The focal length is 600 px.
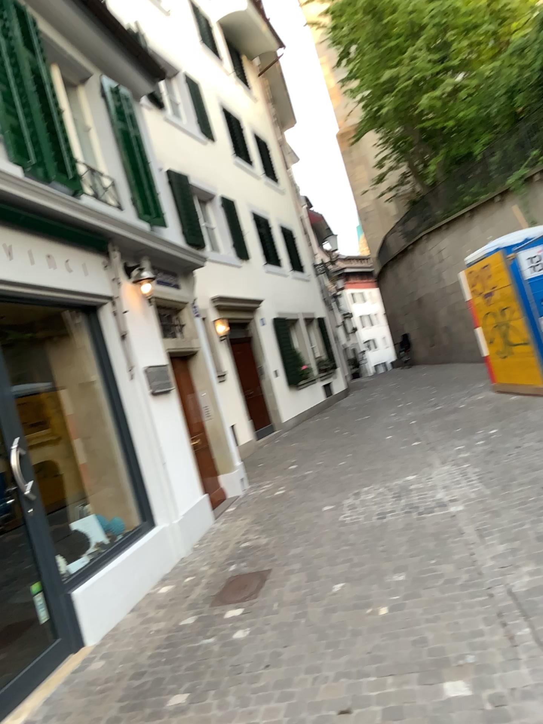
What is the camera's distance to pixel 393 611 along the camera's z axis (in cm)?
325

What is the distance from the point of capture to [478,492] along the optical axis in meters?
4.92

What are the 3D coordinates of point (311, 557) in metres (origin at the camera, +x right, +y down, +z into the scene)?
(0.28, 1.45, 4.43)

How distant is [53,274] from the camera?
14.9ft

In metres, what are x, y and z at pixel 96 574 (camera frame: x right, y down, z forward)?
(-1.25, 1.51, 4.26)

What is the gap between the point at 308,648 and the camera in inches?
122

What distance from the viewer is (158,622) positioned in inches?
156

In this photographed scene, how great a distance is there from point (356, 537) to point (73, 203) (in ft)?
11.1

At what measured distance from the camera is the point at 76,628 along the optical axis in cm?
384

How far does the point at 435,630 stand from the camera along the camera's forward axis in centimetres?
293

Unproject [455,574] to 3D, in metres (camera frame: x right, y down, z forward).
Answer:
(1.06, 1.25, 3.50)

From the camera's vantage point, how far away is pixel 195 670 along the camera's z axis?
3182mm

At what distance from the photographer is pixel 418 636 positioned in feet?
9.58

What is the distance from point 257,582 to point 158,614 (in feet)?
2.31
